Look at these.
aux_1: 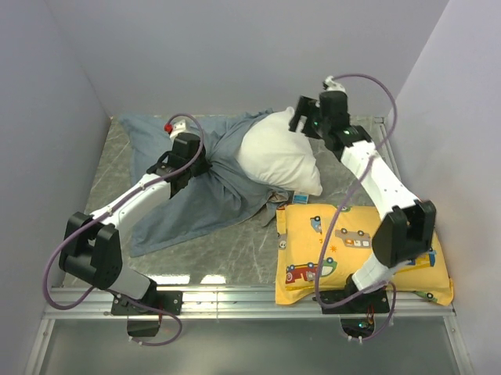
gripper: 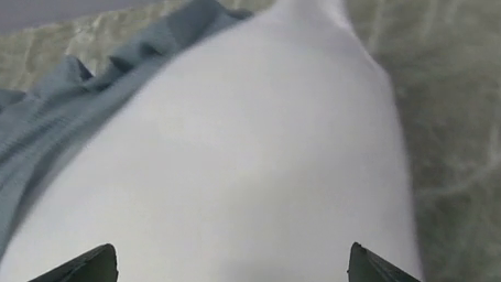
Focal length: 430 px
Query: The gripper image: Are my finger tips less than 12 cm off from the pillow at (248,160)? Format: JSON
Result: {"answer": true}
